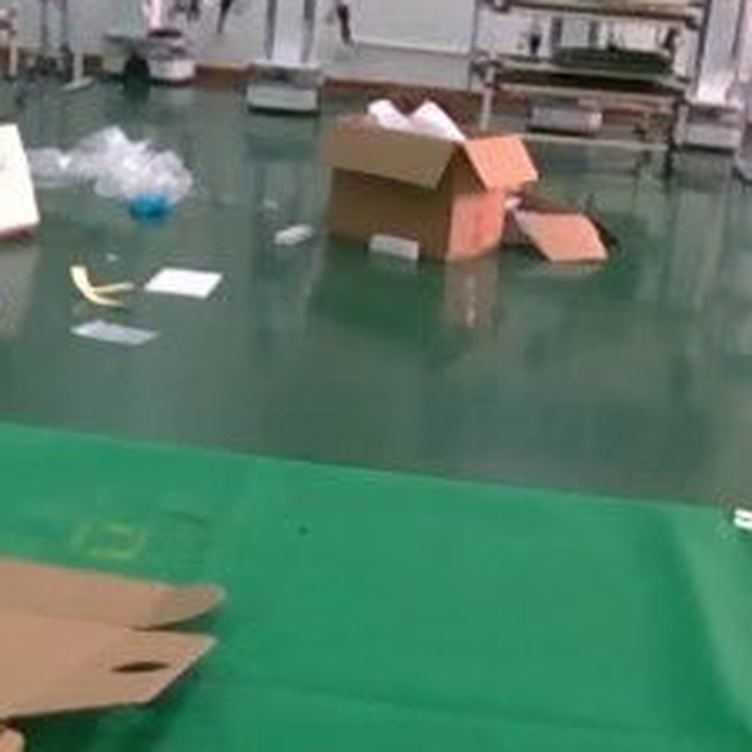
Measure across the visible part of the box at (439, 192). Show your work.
Physical size ≈ 60.1 cm
Edge pixels: (331, 181), (504, 200)
Apparent size = sqrt((504 - 331)^2 + (200 - 181)^2) = 174 px
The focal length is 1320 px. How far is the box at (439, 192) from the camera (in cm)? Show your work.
Distance = focal length * physical size / apparent size = 1320 * 60.1 / 174 = 455.9 cm
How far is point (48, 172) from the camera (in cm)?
519.4
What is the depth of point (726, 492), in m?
2.962
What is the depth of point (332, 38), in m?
6.849
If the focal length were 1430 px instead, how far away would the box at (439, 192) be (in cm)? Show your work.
Distance = focal length * physical size / apparent size = 1430 * 60.1 / 174 = 493.9 cm
